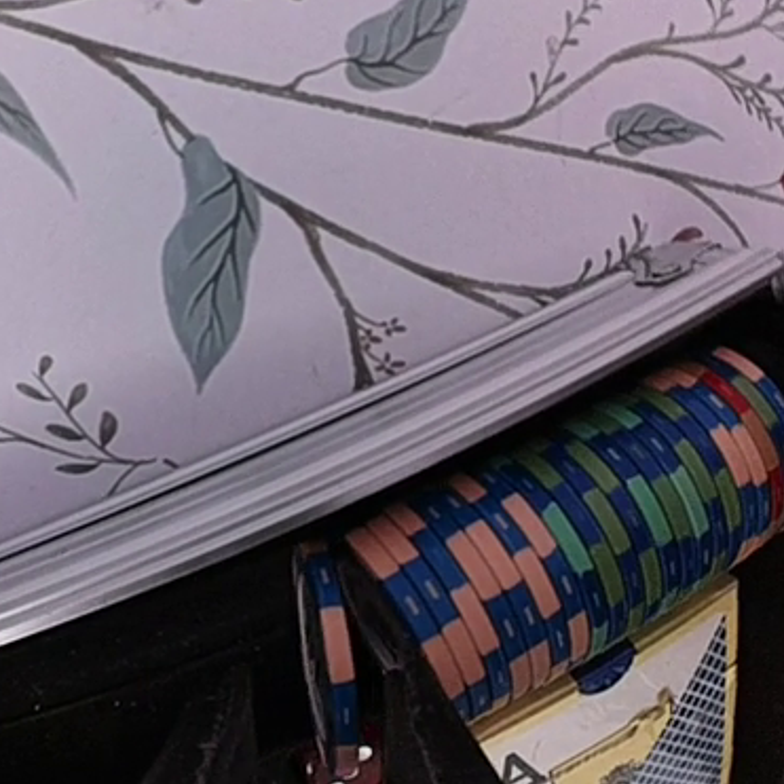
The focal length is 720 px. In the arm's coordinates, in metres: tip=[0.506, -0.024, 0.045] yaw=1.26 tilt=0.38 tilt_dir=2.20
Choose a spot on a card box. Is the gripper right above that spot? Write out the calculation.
Card box: at (624, 751)
Where the gripper would land: (319, 691)
Error right in the image ≈ 0.064 m
Error up in the image ≈ -0.038 m
Image right, in the arm's axes = (cos(yaw), sin(yaw)) = (cos(1.26), sin(1.26)) = (0.306, 0.952)
Image up, in the arm's axes = (-sin(yaw), cos(yaw)) = (-0.952, 0.306)
Move = error right × image right + error up × image up = 0.064 × (0.306, 0.952) + (-0.038) × (-0.952, 0.306) = (0.056, 0.049) m
Target = tip + move = (0.506, -0.024) + (0.056, 0.049) = (0.562, 0.025) m
Length of the move = √(0.056² + 0.049²) = 0.074 m
Lined up (within 0.02 m)? 0.074 ≥ 0.02, so no
